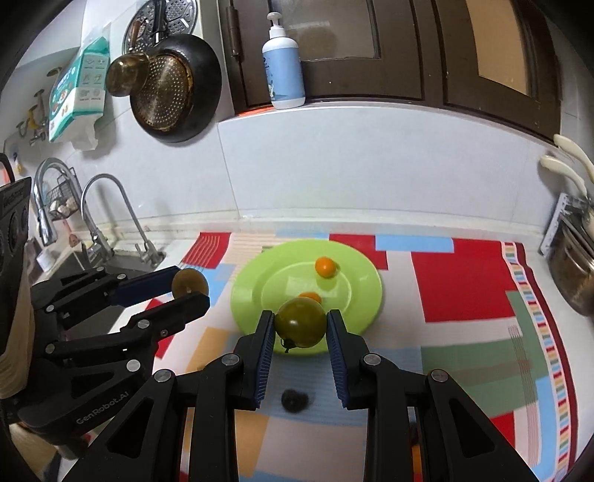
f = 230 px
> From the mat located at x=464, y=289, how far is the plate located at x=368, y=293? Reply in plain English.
Roughly 17 cm in a straight line.
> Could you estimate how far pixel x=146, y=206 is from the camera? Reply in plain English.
Looks like 50 cm.
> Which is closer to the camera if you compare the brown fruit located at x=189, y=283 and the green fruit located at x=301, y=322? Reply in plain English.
The green fruit, I think.
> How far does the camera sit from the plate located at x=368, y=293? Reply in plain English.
Estimated at 30 cm.
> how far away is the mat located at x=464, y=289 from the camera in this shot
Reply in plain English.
The depth is 29 cm.
